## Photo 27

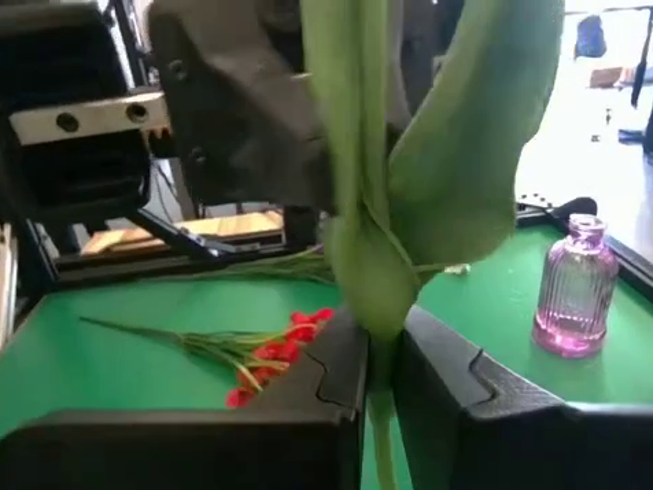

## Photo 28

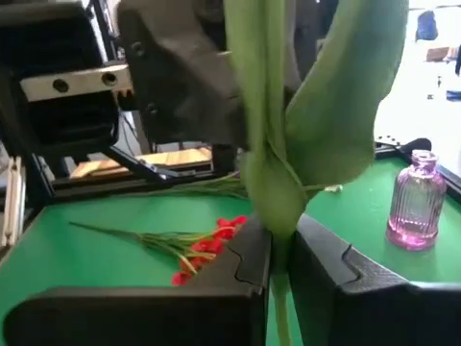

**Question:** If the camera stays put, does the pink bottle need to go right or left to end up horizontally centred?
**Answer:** Left

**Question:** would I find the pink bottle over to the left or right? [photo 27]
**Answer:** Right

